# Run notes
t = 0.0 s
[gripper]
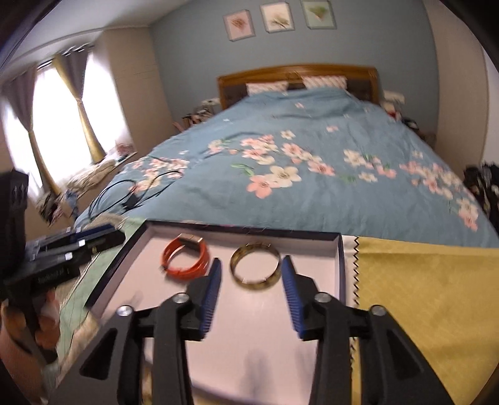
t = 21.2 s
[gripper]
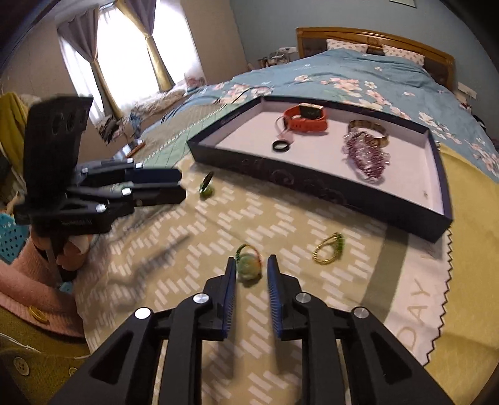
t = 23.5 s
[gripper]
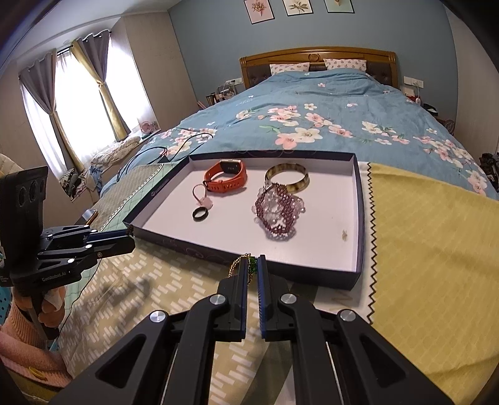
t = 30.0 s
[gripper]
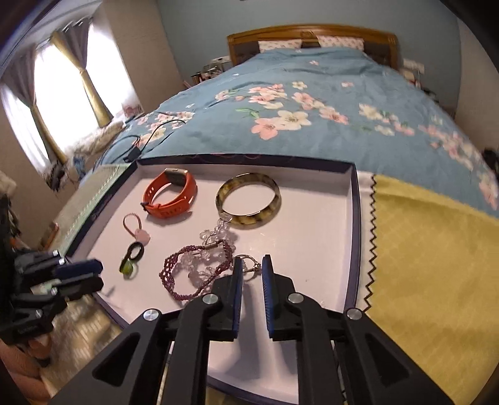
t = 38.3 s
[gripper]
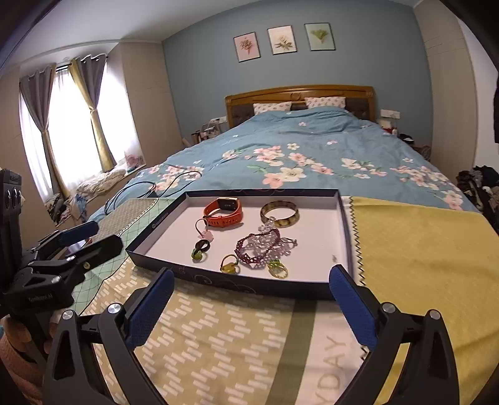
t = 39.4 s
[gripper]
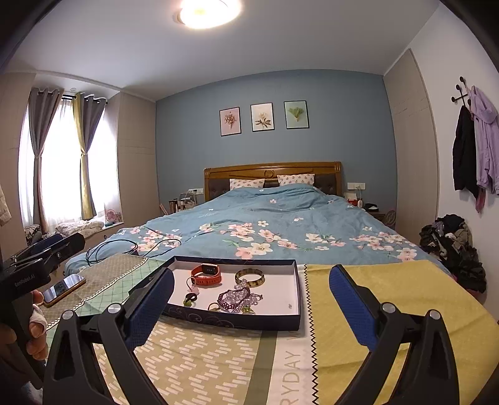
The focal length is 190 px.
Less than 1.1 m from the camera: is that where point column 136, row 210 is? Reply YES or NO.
NO
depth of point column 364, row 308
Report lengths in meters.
0.068
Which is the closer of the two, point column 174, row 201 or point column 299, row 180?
point column 299, row 180
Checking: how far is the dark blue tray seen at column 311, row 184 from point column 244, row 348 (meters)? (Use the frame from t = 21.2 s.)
0.137
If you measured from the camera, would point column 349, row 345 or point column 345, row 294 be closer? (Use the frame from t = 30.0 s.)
point column 349, row 345
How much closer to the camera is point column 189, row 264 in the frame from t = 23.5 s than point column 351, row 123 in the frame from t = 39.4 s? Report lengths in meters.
1.848
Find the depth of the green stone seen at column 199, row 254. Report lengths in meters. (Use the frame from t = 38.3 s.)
0.253
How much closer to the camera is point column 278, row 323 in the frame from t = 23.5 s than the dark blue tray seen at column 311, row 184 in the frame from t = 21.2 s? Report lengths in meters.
0.089
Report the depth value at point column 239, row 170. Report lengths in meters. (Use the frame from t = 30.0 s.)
0.202
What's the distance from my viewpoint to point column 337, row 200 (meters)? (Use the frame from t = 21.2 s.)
0.152
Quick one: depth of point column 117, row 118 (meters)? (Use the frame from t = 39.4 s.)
1.940
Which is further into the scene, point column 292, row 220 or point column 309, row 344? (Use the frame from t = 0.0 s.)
point column 292, row 220
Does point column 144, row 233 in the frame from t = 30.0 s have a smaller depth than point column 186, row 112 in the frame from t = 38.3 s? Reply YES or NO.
YES
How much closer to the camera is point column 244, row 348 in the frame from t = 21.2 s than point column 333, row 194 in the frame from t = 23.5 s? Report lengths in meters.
0.126
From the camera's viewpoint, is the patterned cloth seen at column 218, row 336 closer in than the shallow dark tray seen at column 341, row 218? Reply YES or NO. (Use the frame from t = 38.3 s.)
YES
